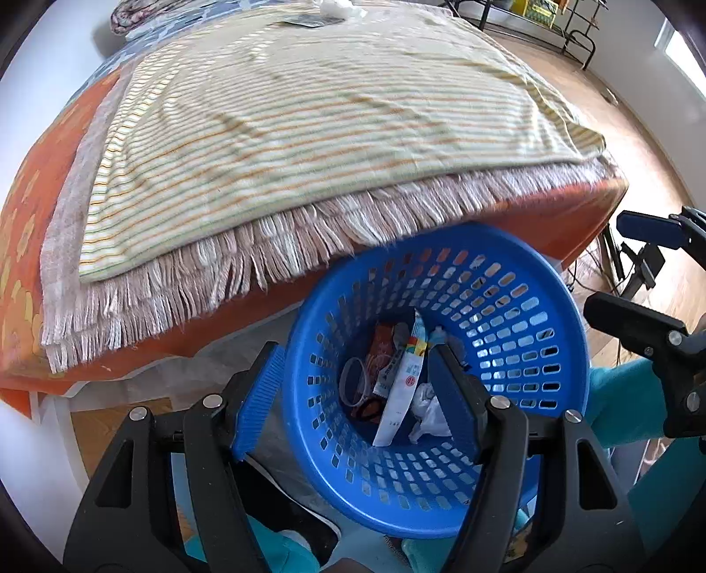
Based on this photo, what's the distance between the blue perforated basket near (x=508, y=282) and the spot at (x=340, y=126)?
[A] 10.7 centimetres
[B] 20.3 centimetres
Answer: [B] 20.3 centimetres
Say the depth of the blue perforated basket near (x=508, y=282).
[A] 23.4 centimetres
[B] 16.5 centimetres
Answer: [A] 23.4 centimetres
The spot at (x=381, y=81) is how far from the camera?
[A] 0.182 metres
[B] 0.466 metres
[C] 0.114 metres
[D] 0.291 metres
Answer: [A] 0.182 metres
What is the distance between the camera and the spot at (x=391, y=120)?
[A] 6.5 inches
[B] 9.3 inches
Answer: [A] 6.5 inches
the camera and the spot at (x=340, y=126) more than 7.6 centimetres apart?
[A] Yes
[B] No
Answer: [A] Yes
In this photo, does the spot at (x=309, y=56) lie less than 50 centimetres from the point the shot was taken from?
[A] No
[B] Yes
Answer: [B] Yes
